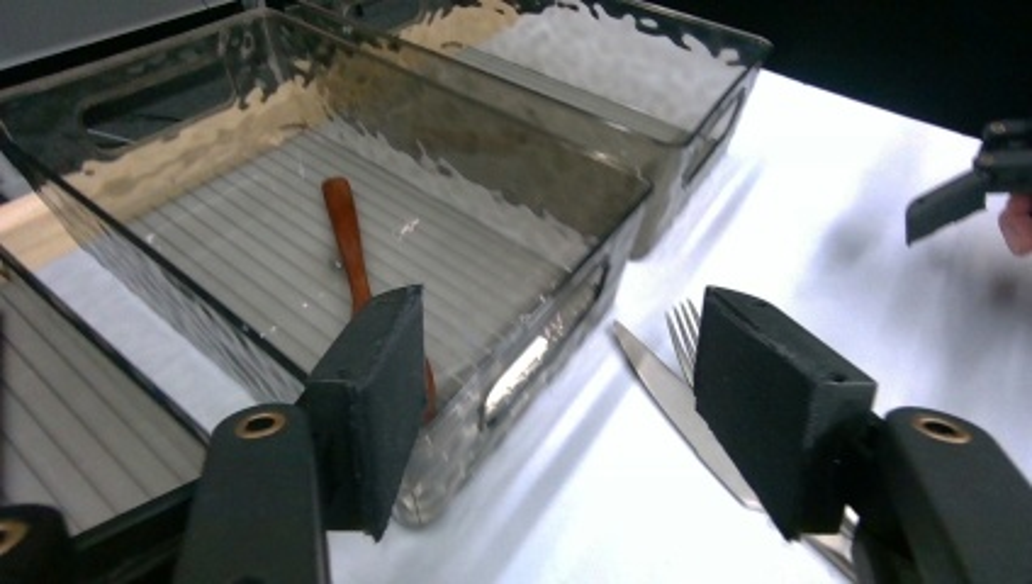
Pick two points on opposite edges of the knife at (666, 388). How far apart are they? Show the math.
Actual size ≈ 10.2 cm
Edges: (615, 321), (761, 510)
Apparent size = √((761 - 615)² + (510 - 321)²) = 239 px
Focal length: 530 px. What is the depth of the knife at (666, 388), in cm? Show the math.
Distance from the camera = focal length × actual size / apparent size = 530 × 10.2 / 239 = 22.6 cm
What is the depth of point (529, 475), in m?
0.214
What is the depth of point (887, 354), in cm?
26.7
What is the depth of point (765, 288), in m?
0.291
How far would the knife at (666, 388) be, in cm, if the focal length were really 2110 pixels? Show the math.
Distance from the camera = focal length × actual size / apparent size = 2110 × 10.2 / 239 = 90.1 cm
